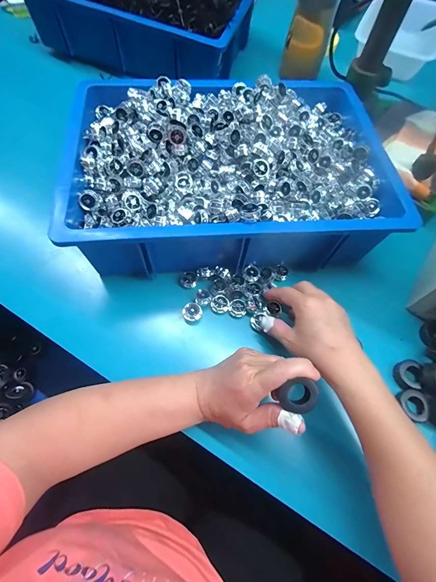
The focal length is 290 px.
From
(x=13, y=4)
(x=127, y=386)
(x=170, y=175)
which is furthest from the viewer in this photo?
(x=13, y=4)

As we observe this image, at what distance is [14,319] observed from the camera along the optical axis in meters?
0.602

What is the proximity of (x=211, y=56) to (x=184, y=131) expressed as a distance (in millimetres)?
291

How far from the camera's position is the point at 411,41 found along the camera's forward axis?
66.0cm

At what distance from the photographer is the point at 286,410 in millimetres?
269

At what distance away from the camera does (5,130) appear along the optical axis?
43.22 inches

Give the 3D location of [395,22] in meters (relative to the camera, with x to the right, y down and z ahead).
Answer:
(0.288, -0.437, 0.468)

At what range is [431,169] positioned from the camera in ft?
1.515

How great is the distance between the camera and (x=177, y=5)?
1.827 ft

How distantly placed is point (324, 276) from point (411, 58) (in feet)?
2.109

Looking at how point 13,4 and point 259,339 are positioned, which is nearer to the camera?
point 259,339

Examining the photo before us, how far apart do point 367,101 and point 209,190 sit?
41.3 centimetres

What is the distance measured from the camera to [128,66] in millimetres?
649

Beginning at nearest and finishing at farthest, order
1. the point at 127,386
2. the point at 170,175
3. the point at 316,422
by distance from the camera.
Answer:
the point at 127,386, the point at 316,422, the point at 170,175

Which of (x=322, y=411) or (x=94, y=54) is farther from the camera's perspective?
(x=94, y=54)

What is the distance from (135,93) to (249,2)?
457mm

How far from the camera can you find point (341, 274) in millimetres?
457

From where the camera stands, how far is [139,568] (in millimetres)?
262

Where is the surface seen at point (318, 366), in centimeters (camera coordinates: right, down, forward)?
(10.5, 7.9, 30.0)

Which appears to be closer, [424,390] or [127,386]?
[127,386]

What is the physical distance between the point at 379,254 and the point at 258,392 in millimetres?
345

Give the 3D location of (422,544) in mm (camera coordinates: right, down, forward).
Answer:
(162, 201, 228)

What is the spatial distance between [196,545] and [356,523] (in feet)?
0.763
